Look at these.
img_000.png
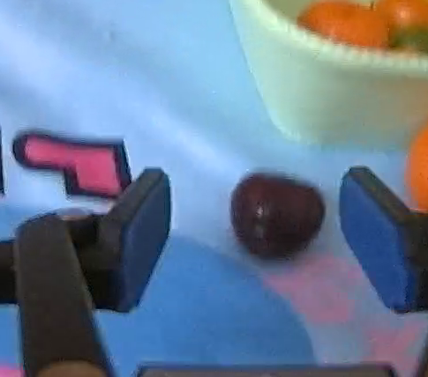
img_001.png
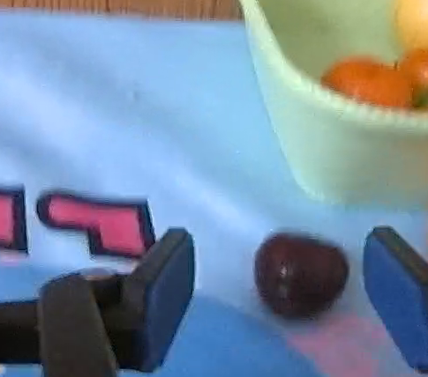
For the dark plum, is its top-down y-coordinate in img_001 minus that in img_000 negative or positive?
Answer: positive
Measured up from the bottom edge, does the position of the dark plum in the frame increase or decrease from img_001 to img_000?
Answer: increase
